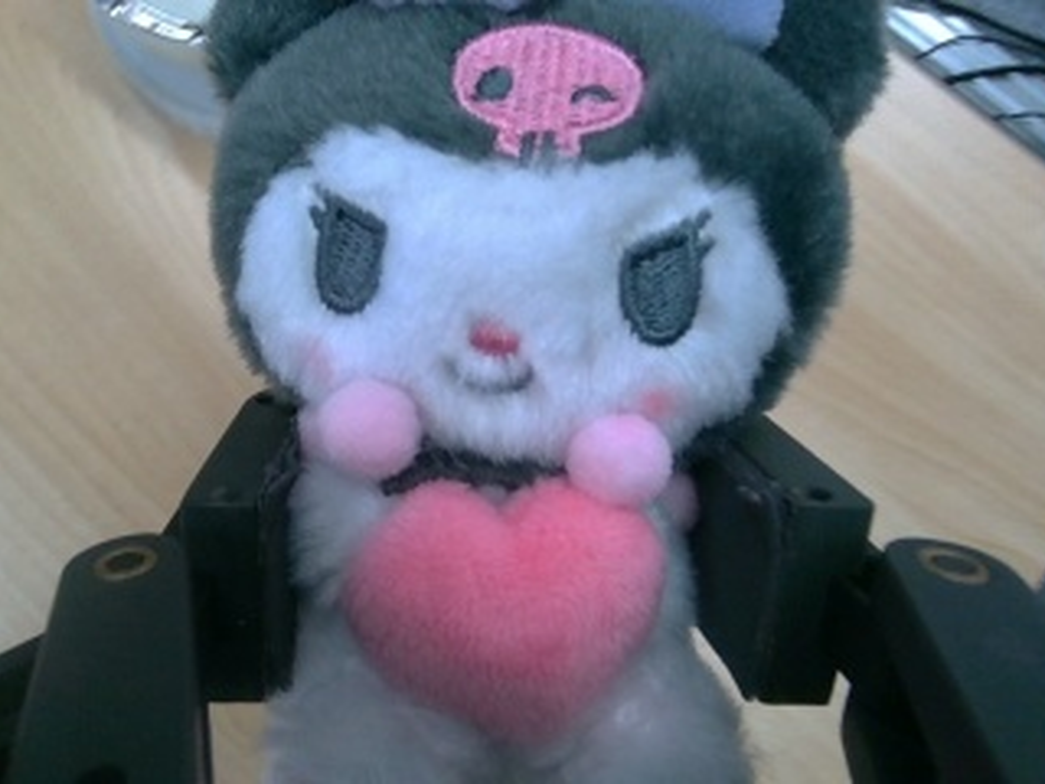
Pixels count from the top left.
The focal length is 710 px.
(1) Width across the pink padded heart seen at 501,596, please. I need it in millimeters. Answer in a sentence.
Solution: The estimated width of the pink padded heart seen at 501,596 is 28 millimetres.
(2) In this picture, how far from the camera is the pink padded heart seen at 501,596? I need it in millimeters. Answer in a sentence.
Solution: The z-distance from the camera to the pink padded heart seen at 501,596 is 68 millimetres.
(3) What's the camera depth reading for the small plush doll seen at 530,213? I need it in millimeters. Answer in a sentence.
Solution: The range from the camera to the small plush doll seen at 530,213 is 69 millimetres.
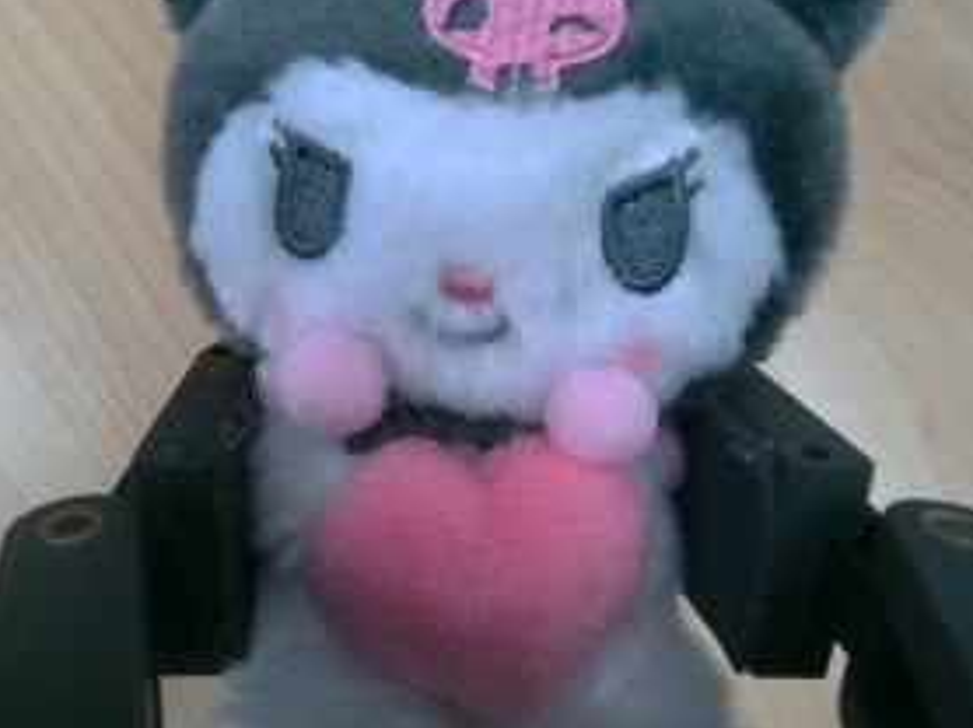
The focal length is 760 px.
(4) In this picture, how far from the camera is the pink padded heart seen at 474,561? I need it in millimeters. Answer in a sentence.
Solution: The z-distance from the camera to the pink padded heart seen at 474,561 is 68 millimetres.
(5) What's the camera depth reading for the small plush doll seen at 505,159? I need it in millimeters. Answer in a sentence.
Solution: The range from the camera to the small plush doll seen at 505,159 is 68 millimetres.
